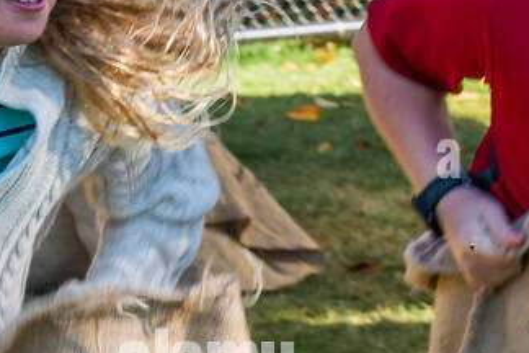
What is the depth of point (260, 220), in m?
3.568
